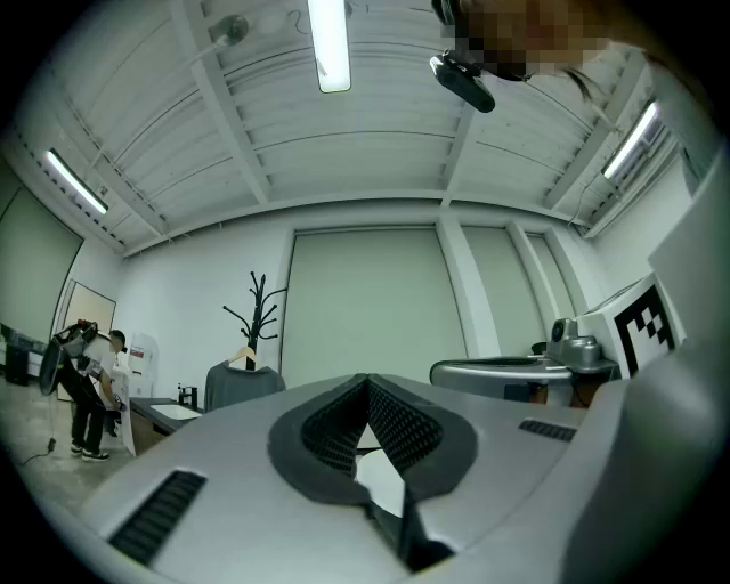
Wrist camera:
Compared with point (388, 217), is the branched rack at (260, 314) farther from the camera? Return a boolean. false
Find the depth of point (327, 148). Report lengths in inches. That's 51.1 in.
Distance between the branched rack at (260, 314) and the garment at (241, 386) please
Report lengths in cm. roughly 43.2 cm
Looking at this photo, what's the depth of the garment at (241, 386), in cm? Around 69.8 cm.
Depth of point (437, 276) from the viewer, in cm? It's 160.8 cm away.
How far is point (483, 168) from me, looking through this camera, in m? It's 1.420 m away.
